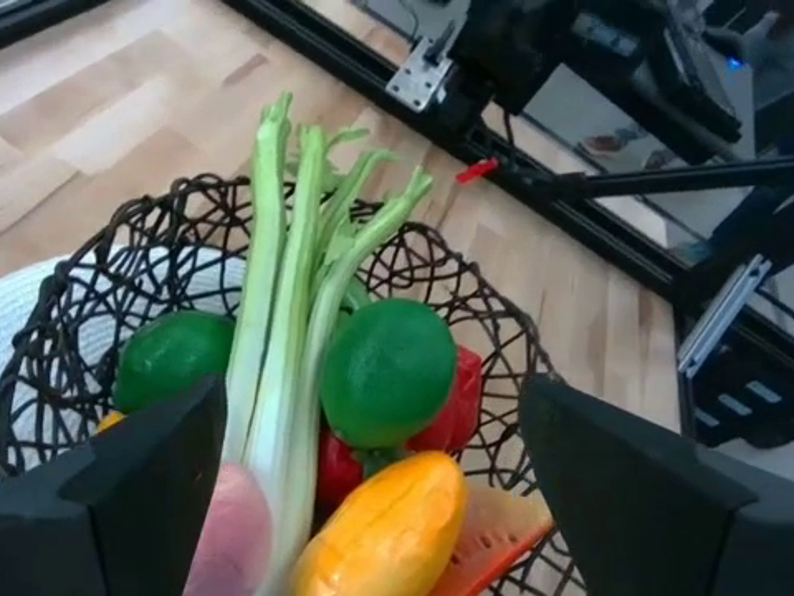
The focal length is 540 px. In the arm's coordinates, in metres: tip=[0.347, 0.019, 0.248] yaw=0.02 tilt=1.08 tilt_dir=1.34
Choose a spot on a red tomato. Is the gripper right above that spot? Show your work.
Red tomato: at (449, 431)
Going straight down, the gripper lands at: (205, 556)
Gap right in the image ~ 0.138 m
Gap up in the image ~ 0.086 m
Image right, in the arm's axes = (cos(yaw), sin(yaw)) = (cos(0.02), sin(0.02)) = (1.000, 0.020)
Image up, in the arm's axes = (-sin(yaw), cos(yaw)) = (-0.020, 1.000)
Move = gap right * image right + gap up * image up = 0.138 * (1.000, 0.020) + 0.086 * (-0.020, 1.000) = (0.136, 0.089) m
Target = tip + move = (0.347, 0.019) + (0.136, 0.089) = (0.483, 0.108) m
Distance to move = sqrt(0.136**2 + 0.089**2) = 0.163 m
Lined up (within 0.02 m)? 0.163 >= 0.02, so no
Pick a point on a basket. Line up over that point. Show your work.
Basket: at (159, 265)
Going straight down, the gripper lands at: (205, 556)
Gap right in the image ~ -0.044 m
Gap up in the image ~ 0.168 m
Image right, in the arm's axes = (cos(yaw), sin(yaw)) = (cos(0.02), sin(0.02)) = (1.000, 0.020)
Image up, in the arm's axes = (-sin(yaw), cos(yaw)) = (-0.020, 1.000)
Move = gap right * image right + gap up * image up = -0.044 * (1.000, 0.020) + 0.168 * (-0.020, 1.000) = (-0.047, 0.167) m
Target = tip + move = (0.347, 0.019) + (-0.047, 0.167) = (0.300, 0.186) m
Distance to move = sqrt((-0.047)**2 + 0.167**2) = 0.173 m
Lined up already (within 0.02 m)? 0.173 >= 0.02, so no
